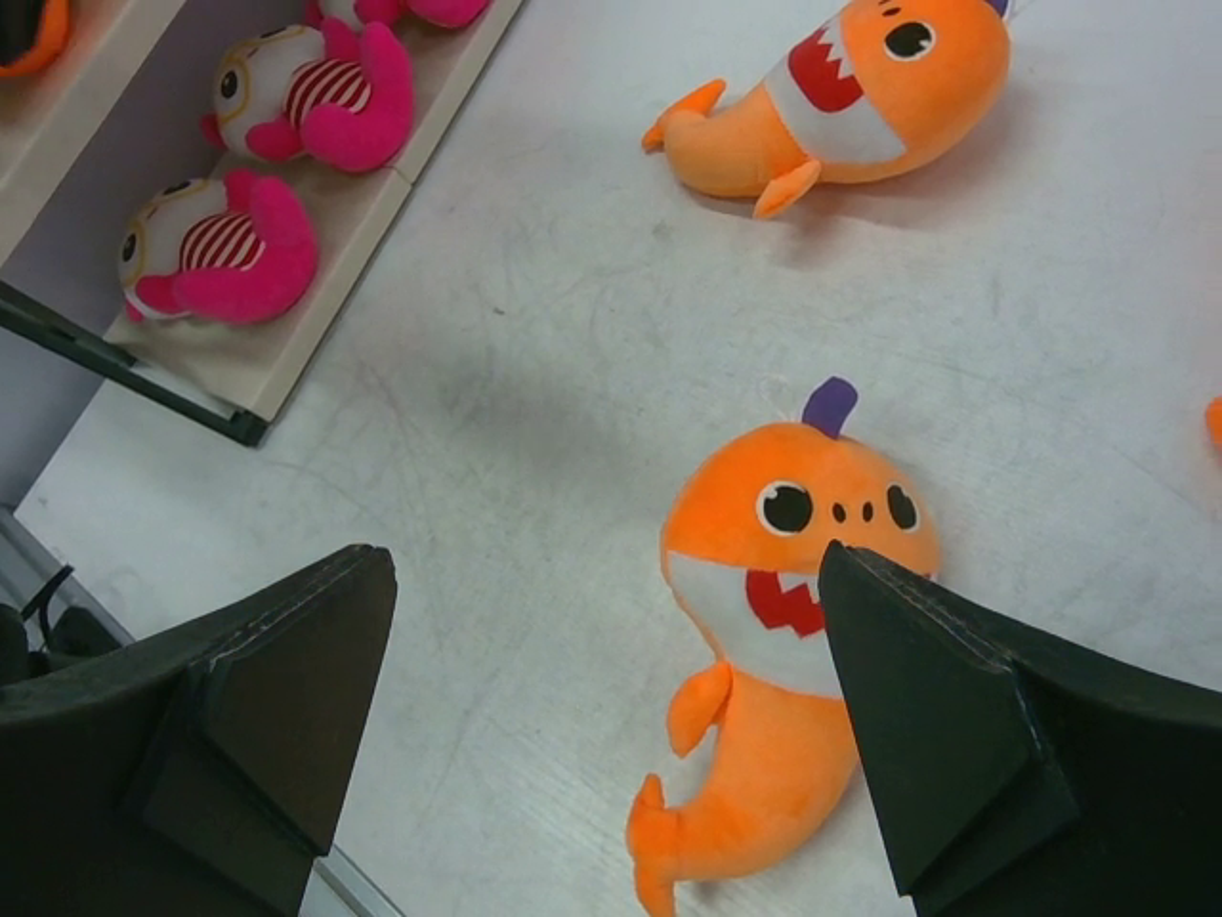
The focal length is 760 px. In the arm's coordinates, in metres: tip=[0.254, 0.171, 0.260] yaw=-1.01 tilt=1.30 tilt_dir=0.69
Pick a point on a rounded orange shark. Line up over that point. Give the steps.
Rounded orange shark: pixel (892, 81)
Where the gripper would land: (786, 671)
Gap right in the picture ≈ 0.083 m
Gap up in the picture ≈ 0.287 m
Picture right, in the arm's axes = (cos(yaw), sin(yaw)) = (cos(-1.01), sin(-1.01)) = (0.532, -0.847)
Picture up, in the arm's axes = (-sin(yaw), cos(yaw)) = (0.847, 0.532)
Move = gap right × picture right + gap up × picture up = 0.083 × (0.532, -0.847) + 0.287 × (0.847, 0.532) = (0.287, 0.082) m
Target = tip + move = (0.254, 0.171) + (0.287, 0.082) = (0.541, 0.253) m
Distance to move = √(0.287² + 0.082²) = 0.298 m
Lined up already (within 0.02 m)? 0.298 ≥ 0.02, so no
